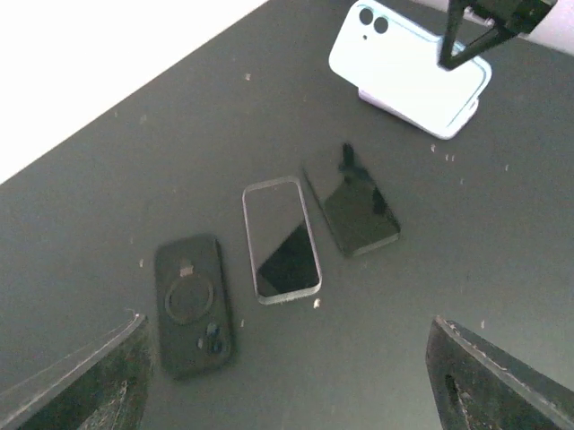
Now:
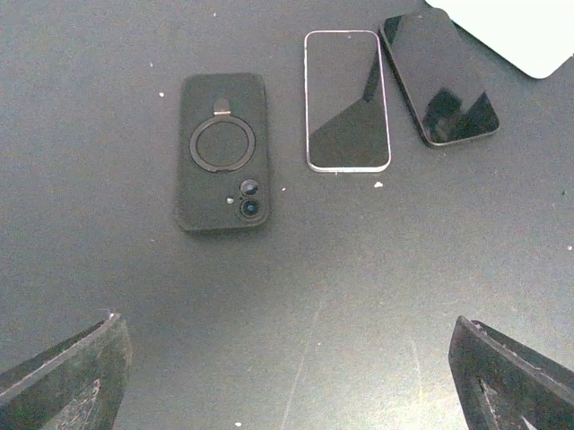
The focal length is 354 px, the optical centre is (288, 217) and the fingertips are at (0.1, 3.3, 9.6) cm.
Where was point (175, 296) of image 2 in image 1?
out of view
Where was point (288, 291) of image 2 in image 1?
[255, 415]
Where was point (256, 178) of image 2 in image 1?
[218, 321]
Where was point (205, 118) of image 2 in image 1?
[174, 279]
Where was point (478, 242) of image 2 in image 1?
[405, 334]
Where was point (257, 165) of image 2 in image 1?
[218, 309]
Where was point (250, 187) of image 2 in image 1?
[214, 330]
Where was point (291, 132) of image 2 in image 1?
[242, 273]
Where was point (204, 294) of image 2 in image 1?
out of view
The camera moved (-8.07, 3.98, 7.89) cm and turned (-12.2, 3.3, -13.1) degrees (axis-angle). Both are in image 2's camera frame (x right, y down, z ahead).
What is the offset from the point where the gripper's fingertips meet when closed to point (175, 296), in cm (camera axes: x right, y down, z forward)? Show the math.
Match in image 1: out of view, so can't triangulate
Depth ≈ 26.9 cm
Right of the camera = (x - centre x) × depth / focal length = (175 - 288) × 26.9 / 354 = -8.6 cm
Down from the camera = (y - centre y) × depth / focal length = (296 - 217) × 26.9 / 354 = 6.0 cm
From the fingertips = (right, down, depth) - fingertips = (-8.6, 6.0, 26.9) - (0.1, 3.3, 9.6) = (-8.7, 2.7, 17.3) cm
Is that point where the fingertips would close? no
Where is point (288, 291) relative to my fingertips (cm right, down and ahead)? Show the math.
Match in image 1: (255, 415)
Lens distortion: small
Without the rotation = (255, 415) rotated by (12.2, -3.3, 13.1) degrees = (205, 314)
Disparity in x = 205 - 288 = -83 px
Pixels from centre = 205 - 288 = -83 px
Depth = (focal length × move right - pixels from centre × move ahead) / disparity = (354 × (-8.07) - (-83) × 7.89) / (-83) = (-2856.78 - (-654.87)) / (-83) = -2201.91 / (-83) = 26.5 cm
Right of the camera = (x - centre x) × depth / focal length = (288 - 288) × 26.5 / 354 = 0.0 cm
Down from the camera = (y - centre y) × depth / focal length = (291 - 217) × 26.5 / 354 = 5.5 cm
From the fingertips = (right, down, depth) - fingertips = (0.0, 5.5, 26.5) - (0.1, 3.3, 9.6) = (-0.1, 2.2, 16.9) cm
Is that point where the fingertips would close? no
